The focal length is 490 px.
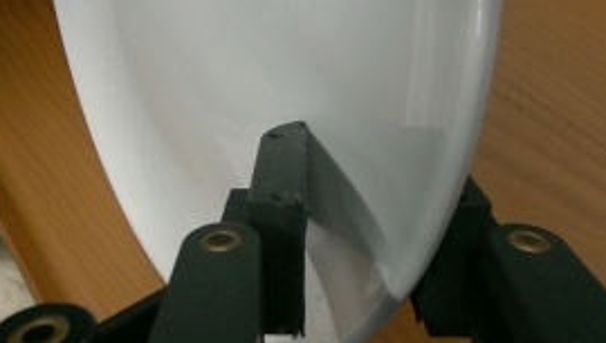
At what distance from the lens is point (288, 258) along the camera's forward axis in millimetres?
73

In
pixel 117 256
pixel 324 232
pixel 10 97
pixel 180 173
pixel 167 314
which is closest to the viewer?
pixel 167 314

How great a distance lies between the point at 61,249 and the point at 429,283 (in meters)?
0.17

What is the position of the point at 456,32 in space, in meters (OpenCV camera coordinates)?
(0.019, -0.017, 0.059)

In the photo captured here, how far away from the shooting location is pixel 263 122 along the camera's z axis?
11.9cm

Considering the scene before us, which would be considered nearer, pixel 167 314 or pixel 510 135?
pixel 167 314

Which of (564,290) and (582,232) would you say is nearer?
(564,290)

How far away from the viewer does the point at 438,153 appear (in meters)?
0.07

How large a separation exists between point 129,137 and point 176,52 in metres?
0.05

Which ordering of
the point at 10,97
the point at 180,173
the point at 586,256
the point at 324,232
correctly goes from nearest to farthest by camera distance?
the point at 324,232, the point at 586,256, the point at 180,173, the point at 10,97

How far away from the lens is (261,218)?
0.239ft

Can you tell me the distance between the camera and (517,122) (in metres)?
0.17

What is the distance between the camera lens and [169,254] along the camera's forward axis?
17.8cm

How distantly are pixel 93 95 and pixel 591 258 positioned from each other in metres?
0.19

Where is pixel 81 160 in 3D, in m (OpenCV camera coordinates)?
(-0.097, -0.005, 0.216)

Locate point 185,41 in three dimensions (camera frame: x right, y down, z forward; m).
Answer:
(-0.038, -0.042, 0.156)

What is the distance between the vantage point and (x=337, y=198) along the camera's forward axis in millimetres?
91

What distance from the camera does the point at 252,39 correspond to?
114 millimetres

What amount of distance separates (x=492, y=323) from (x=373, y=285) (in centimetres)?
2.0

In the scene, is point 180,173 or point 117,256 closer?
point 180,173

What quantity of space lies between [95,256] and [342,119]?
15.0cm

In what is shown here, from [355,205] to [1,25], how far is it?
26.1 centimetres

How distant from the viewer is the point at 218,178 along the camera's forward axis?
0.501ft
